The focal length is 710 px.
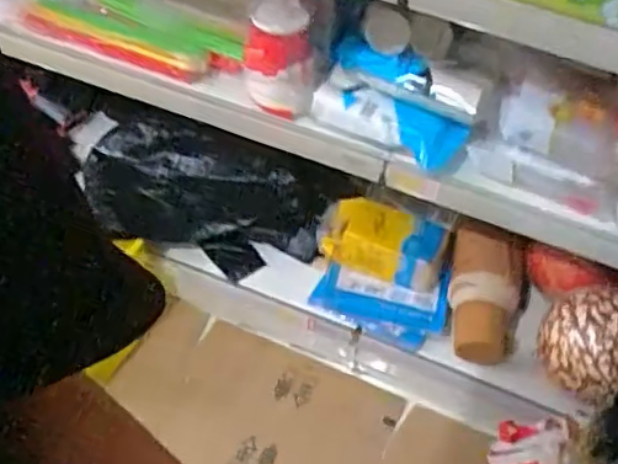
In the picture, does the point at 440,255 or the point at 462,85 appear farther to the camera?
the point at 440,255

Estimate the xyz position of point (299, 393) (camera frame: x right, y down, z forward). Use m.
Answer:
(-0.019, 0.359, 1.569)

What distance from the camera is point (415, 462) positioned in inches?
57.73

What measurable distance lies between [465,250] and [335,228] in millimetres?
283

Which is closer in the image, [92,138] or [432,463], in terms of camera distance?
[432,463]

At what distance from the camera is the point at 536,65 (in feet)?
3.621

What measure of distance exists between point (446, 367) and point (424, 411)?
0.539ft

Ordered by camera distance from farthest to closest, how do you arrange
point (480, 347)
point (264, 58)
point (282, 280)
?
point (282, 280), point (480, 347), point (264, 58)

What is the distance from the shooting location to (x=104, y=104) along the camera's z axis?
167.7 centimetres

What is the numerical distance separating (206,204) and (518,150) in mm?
777

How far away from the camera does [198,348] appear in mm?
1674

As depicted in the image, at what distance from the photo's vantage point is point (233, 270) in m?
1.605

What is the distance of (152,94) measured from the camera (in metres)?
1.359

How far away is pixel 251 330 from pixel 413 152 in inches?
27.03

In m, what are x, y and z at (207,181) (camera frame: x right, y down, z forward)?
(-0.227, -0.112, 1.657)

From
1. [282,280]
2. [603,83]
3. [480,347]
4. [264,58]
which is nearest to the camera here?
[603,83]

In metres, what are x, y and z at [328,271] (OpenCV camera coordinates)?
(0.043, 0.086, 1.521)

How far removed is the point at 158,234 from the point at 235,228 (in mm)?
174

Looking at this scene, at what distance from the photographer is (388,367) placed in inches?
61.85

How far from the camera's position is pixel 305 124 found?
1266 mm

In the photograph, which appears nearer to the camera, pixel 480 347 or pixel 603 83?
pixel 603 83

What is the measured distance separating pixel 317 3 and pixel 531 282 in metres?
0.677

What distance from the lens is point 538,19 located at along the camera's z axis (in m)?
0.923
